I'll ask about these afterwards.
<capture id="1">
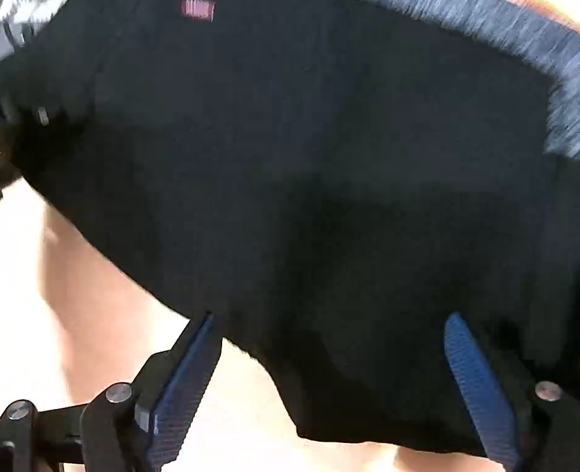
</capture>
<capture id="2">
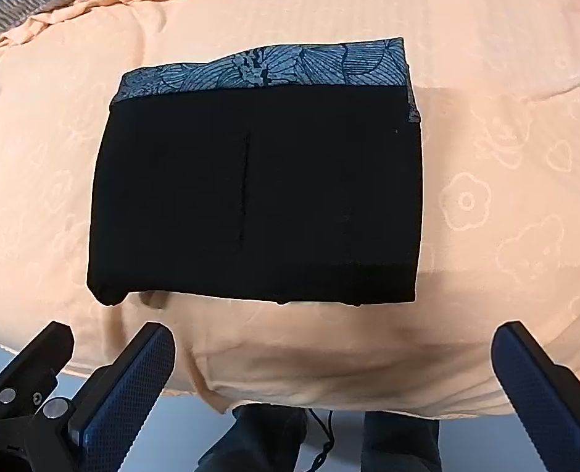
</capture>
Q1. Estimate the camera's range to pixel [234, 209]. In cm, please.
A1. 27.5

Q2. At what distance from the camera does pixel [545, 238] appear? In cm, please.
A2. 28.2

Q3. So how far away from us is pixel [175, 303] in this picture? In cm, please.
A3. 35.6

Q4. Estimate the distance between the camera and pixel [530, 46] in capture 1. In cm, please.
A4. 13.4

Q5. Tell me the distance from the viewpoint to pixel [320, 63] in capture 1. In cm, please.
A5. 16.5

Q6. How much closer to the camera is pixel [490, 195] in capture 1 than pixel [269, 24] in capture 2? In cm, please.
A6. 24.2

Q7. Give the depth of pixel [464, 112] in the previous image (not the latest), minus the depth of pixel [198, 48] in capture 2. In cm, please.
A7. -25.6

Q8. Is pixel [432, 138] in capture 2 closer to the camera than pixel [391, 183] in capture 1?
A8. no

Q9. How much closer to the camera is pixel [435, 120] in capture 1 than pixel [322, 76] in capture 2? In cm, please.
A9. 11.2

